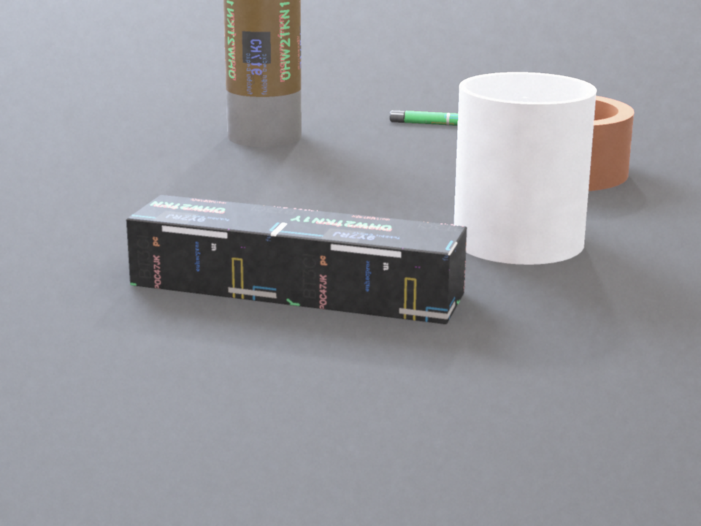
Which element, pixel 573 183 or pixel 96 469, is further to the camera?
pixel 573 183

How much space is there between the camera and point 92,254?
0.761 meters

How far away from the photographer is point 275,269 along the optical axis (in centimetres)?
68.4

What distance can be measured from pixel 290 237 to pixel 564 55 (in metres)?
0.729

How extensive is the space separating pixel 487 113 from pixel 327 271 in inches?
5.51

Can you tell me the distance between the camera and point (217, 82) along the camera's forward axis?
3.921 feet

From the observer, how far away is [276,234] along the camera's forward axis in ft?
2.221

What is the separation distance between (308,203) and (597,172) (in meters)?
0.206

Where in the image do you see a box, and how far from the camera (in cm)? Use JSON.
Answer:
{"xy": [299, 257], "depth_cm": 67.7}

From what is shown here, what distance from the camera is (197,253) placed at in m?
0.695

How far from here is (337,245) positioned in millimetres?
668

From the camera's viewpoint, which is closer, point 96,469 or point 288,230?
point 96,469

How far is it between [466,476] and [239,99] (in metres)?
0.523

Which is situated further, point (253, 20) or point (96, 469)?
point (253, 20)

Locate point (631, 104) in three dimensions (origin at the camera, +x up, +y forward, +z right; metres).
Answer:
(0.142, 1.123, 0.252)

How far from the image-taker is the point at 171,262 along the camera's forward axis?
70.1 cm

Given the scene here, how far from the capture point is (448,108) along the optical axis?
110.6 centimetres

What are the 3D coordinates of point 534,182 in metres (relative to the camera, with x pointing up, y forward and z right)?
(0.047, 0.732, 0.107)
